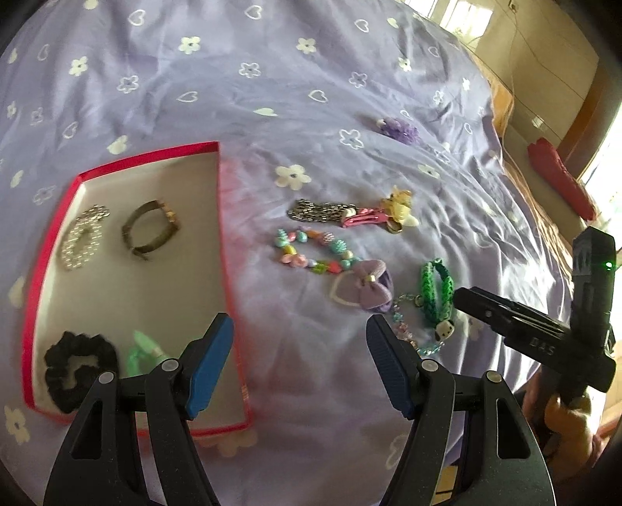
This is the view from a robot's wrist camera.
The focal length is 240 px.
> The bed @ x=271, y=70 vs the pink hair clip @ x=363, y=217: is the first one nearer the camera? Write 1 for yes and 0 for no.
0
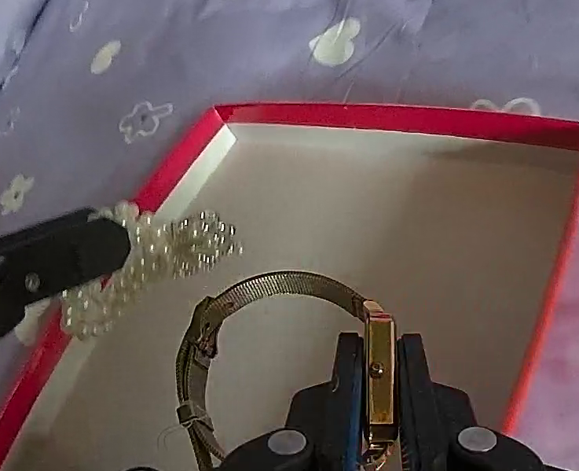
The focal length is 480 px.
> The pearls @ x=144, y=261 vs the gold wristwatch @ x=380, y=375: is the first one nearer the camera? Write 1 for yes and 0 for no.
0
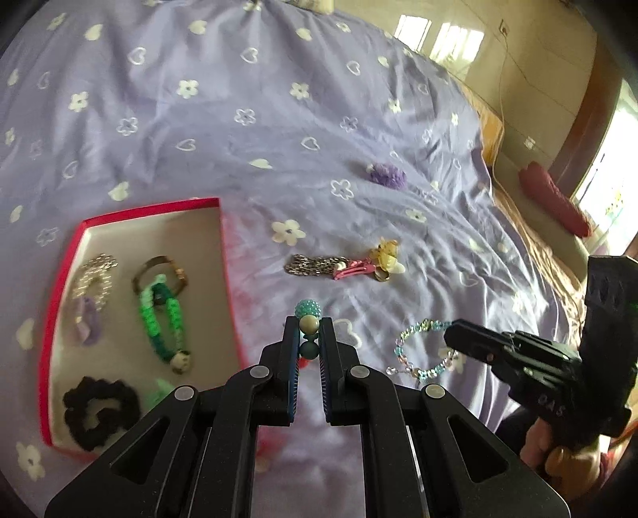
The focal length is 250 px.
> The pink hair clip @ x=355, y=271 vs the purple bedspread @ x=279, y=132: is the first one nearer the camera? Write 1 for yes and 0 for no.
1
